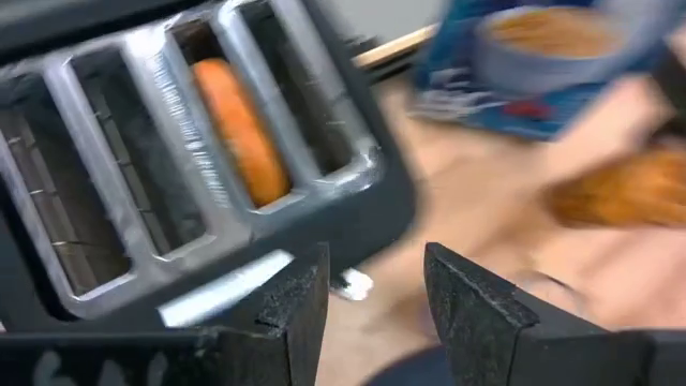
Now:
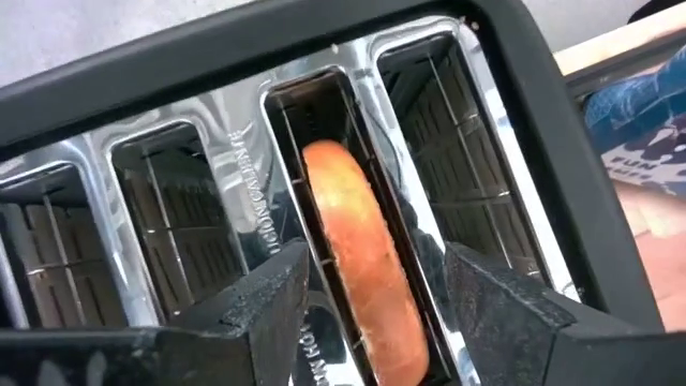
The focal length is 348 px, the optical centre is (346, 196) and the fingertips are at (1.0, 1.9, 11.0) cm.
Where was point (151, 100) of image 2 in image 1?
[91, 30]
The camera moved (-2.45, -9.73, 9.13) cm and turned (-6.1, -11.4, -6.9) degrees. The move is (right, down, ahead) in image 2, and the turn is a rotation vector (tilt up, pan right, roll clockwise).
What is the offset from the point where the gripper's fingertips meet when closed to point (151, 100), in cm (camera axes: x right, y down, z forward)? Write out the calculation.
In image 1: (91, 30)
Lens distortion: small
With the camera's turn undone = (91, 30) rotated by (6.1, 11.4, 6.9) degrees = (195, -21)
Shift in y = -21 - 100 = -121 px
Pixels from centre = -21 - 196 = -217 px
Depth = (focal length · move down - pixels from centre · move ahead) / shift = (348 · (-9.73) - (-217) · 9.13) / (-121) = (-3386.04 - (-1981.21)) / (-121) = -1404.83 / (-121) = 11.6 cm
Right of the camera = (x - centre x) · depth / focal length = (151 - 346) · 11.6 / 348 = -6.5 cm
Down from the camera = (y - centre y) · depth / focal length = (100 - 196) · 11.6 / 348 = -3.2 cm
From the fingertips = (right, down, depth) - fingertips = (-6.5, -3.2, 11.6) - (1.0, 1.9, 11.0) = (-7.5, -5.1, 0.6) cm
Between the fingers? no
